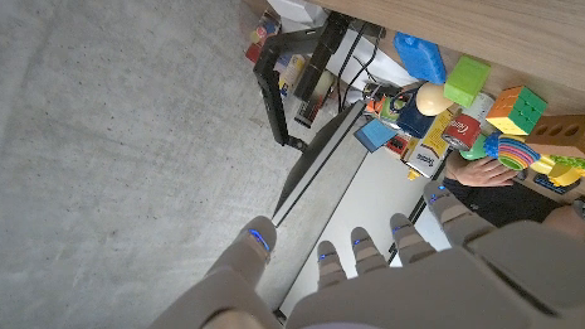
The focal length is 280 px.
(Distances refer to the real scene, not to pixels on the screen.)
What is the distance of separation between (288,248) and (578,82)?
6.343ft

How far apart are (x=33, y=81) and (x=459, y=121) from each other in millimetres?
979

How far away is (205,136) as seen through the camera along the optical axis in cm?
114.5

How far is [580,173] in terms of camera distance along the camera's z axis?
47.0 centimetres

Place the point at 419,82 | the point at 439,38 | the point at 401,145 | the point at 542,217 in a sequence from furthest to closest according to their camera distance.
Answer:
the point at 401,145, the point at 542,217, the point at 419,82, the point at 439,38

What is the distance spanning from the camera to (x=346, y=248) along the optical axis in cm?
219.1

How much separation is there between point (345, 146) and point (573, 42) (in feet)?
5.729

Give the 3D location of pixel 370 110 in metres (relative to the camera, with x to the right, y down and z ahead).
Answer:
(0.281, -0.174, 0.997)

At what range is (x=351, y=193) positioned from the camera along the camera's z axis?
2285 millimetres

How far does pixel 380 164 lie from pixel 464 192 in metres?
1.171

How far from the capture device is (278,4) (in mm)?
695

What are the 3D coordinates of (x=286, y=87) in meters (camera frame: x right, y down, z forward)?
(-0.020, -0.282, 1.184)

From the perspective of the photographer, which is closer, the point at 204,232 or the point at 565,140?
the point at 565,140

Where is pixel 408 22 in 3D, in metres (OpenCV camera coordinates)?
(0.166, -0.184, 0.406)

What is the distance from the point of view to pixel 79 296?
105.3 cm

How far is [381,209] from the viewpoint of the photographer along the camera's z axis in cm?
212.6

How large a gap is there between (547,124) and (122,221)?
1.237 metres

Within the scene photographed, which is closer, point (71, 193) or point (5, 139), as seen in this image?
point (5, 139)

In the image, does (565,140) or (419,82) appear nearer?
(565,140)

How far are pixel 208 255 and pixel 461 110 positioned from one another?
4.287 ft

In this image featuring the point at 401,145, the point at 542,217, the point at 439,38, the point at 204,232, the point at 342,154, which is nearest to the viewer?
the point at 439,38

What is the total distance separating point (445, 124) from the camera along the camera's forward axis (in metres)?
0.744

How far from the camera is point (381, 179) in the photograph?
86.18 inches
